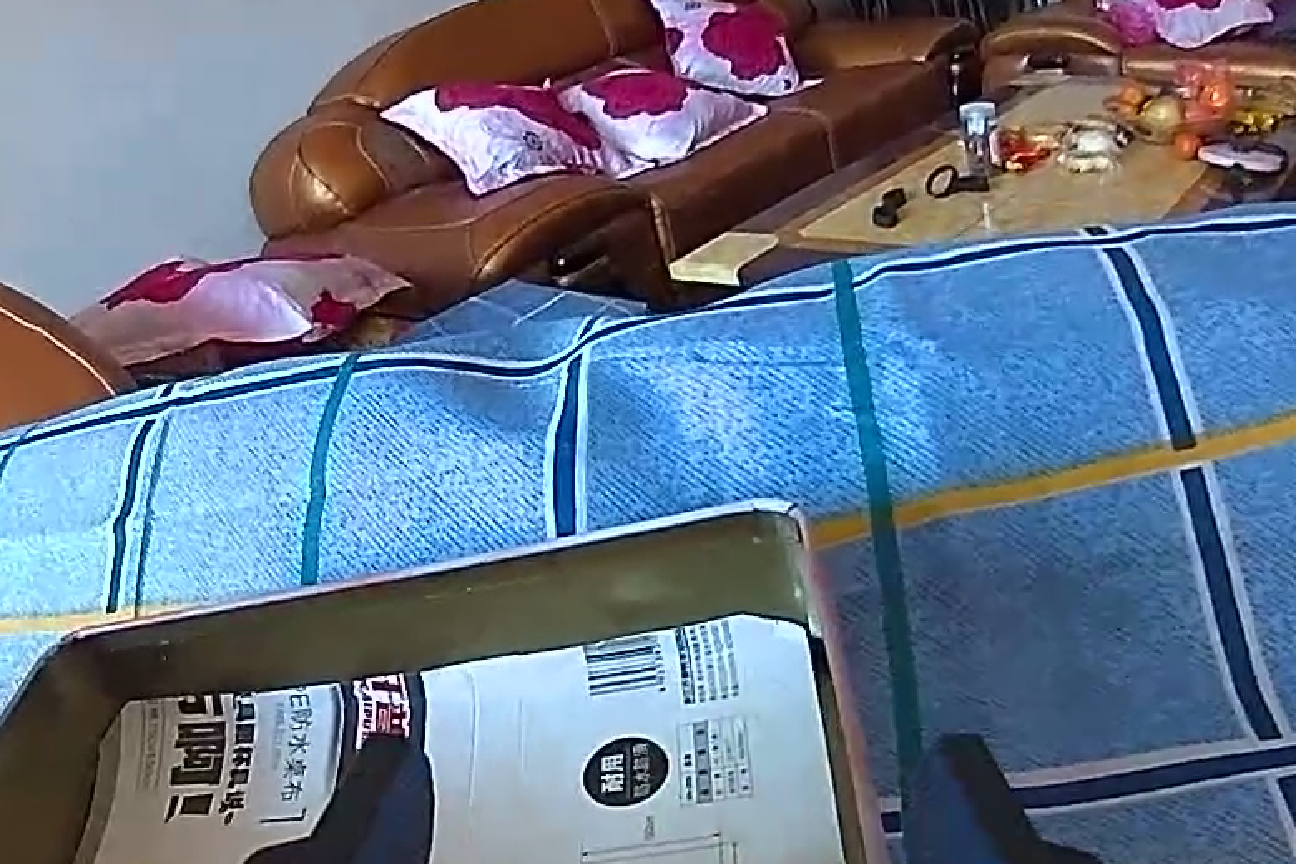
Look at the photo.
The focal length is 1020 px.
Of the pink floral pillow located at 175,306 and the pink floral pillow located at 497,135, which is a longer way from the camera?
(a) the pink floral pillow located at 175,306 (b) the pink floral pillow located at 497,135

b

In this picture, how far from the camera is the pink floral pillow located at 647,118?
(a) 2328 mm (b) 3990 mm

a

